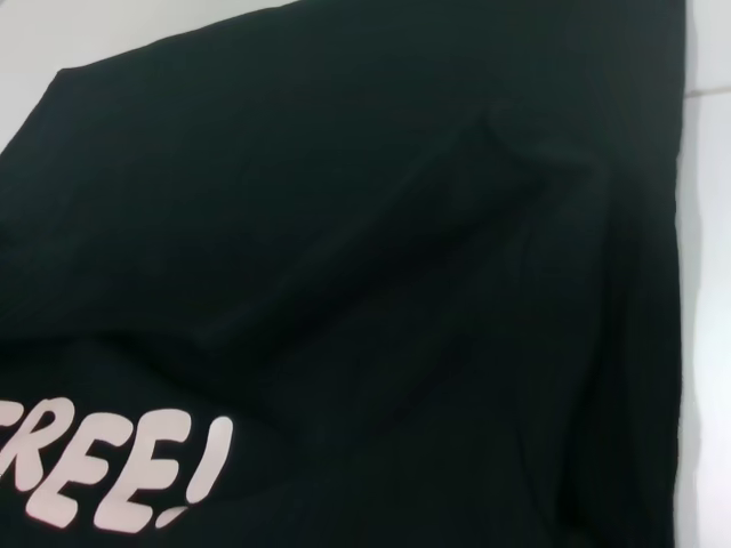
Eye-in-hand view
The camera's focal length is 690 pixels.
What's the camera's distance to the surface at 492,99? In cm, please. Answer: 36
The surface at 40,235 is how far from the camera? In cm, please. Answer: 46
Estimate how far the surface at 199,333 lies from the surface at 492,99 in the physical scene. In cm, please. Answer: 19
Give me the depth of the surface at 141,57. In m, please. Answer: 0.57
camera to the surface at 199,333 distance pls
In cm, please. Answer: 33
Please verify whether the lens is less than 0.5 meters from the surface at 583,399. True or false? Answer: True
